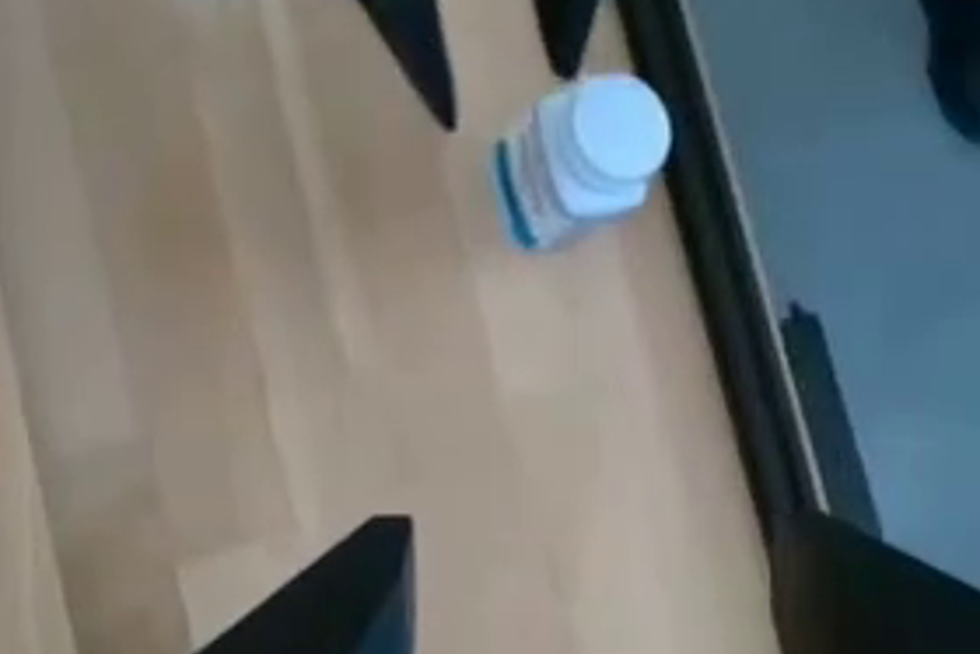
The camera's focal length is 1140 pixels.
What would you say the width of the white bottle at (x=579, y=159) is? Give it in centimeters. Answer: ~4.9 cm
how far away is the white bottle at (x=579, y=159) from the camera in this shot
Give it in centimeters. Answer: ~40.1 cm
